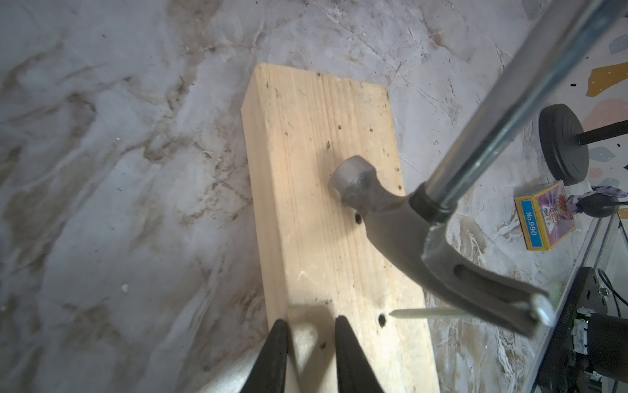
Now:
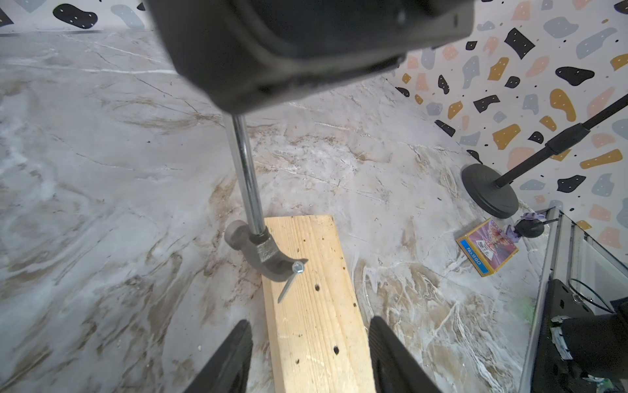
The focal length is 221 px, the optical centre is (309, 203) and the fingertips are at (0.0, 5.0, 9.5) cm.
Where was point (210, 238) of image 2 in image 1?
[164, 89]
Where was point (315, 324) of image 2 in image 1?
[352, 281]
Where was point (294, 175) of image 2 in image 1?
[335, 26]
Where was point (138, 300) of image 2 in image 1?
out of view
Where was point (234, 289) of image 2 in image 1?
[202, 197]
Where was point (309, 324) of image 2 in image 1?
[343, 279]
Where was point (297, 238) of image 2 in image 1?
[327, 121]
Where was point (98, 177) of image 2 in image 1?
out of view
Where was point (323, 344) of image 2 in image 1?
[362, 311]
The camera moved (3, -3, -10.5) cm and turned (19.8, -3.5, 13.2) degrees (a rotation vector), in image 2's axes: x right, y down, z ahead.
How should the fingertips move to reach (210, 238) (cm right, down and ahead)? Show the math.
Same point in image 1: (164, 89)
Lens distortion: small, but non-square pixels can throw off triangulation
Estimated depth: about 23.4 cm
Right of the camera: about -10.5 cm
Down from the camera: about 3.4 cm
Offset = (right, down, depth) - fingertips = (-10.5, 3.4, 23.4) - (0.0, 5.0, 9.5) = (-10.5, -1.6, 13.9) cm
Between the fingers? no
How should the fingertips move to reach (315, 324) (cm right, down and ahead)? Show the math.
Same point in image 1: (352, 281)
Lens distortion: small
With the camera's turn undone = (352, 281) rotated by (-19.8, 3.5, -13.2) degrees = (407, 367)
Disparity in x = 407 - 315 = 92 px
Pixels from centre = 407 - 309 = 98 px
Depth = (focal length * move right - pixels from centre * move ahead) / disparity = (221 * 3 - 98 * (-10.5)) / 92 = (663 - (-1029)) / 92 = 1692 / 92 = 18.4 cm
Right of the camera: about 0.4 cm
Down from the camera: about 9.4 cm
Offset = (right, down, depth) - fingertips = (0.4, 9.4, 18.4) - (0.0, 5.0, 9.5) = (0.4, 4.4, 8.9) cm
Between the fingers? no
